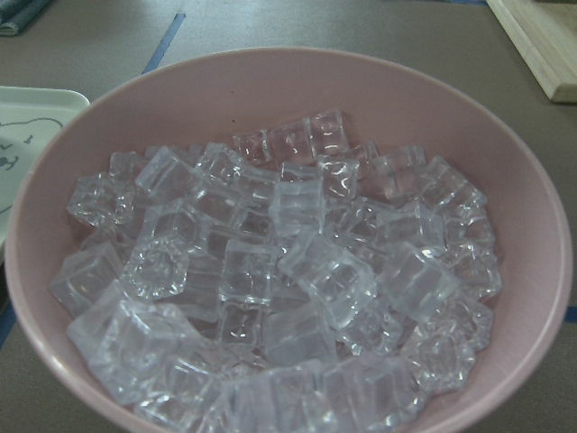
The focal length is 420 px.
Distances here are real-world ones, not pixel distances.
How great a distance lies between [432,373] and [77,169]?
16.6 cm

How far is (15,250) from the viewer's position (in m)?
0.14

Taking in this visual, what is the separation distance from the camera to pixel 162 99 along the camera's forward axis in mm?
212

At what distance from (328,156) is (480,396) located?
5.46 inches

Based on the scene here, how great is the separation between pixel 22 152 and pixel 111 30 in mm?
189

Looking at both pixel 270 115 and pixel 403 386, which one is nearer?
pixel 403 386

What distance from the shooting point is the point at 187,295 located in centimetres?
17.6

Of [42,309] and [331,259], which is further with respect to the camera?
[331,259]

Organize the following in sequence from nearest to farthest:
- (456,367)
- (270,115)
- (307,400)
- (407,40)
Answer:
(307,400) < (456,367) < (270,115) < (407,40)

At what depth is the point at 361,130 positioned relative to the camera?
0.777 feet

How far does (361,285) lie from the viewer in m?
0.18

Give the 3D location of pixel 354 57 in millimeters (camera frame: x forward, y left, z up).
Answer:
(220, -34, 85)

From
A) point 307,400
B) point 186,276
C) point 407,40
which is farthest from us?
point 407,40

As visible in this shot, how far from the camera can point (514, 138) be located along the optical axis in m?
0.18

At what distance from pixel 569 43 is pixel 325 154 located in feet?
1.04

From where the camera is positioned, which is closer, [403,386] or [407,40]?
[403,386]

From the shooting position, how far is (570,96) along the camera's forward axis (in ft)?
1.17

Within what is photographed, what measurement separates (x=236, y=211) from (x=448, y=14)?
0.40 metres

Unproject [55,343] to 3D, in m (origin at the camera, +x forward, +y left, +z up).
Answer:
(0.123, 0.068, -0.036)

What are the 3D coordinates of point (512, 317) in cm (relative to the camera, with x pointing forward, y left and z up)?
(15.7, -8.4, -3.7)

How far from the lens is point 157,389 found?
12.8cm

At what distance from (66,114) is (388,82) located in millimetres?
258

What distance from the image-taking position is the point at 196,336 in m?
0.14
